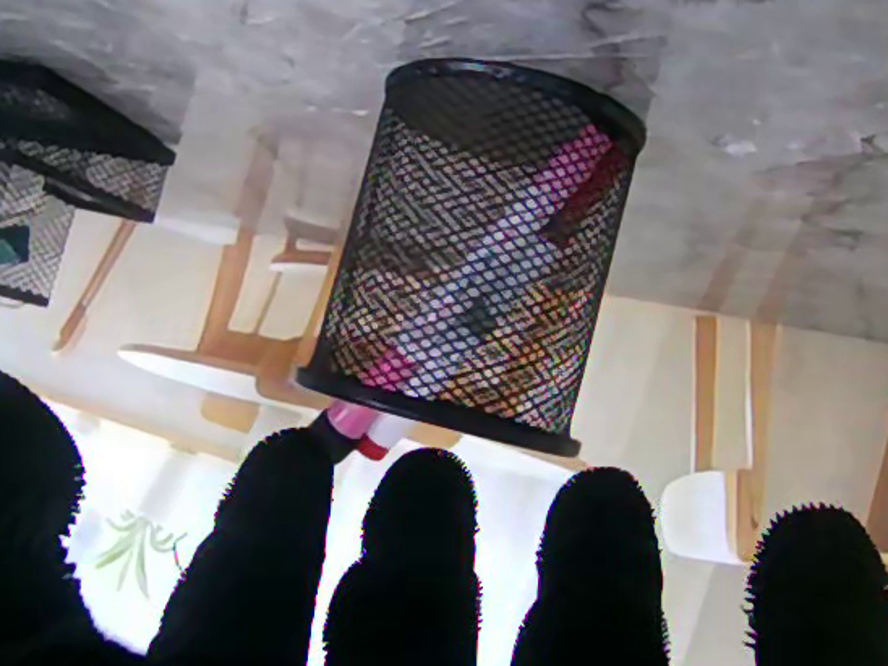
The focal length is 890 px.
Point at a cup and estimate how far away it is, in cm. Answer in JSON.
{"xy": [477, 251], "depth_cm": 25.4}
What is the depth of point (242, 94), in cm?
33.4
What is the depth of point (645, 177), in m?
0.300
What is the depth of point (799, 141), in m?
0.238
